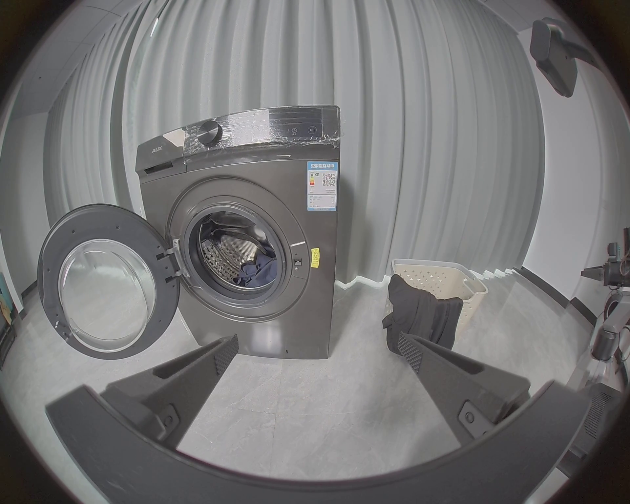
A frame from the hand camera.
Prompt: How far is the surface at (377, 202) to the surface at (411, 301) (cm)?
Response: Around 67.2 cm

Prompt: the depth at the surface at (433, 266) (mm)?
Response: Around 704 mm

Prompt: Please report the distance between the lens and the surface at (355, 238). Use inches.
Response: Around 40.0 in

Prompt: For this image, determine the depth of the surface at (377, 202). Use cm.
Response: Around 97.9 cm

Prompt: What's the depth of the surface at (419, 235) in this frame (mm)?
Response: Around 1074 mm

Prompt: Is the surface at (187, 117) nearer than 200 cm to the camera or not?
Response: Yep

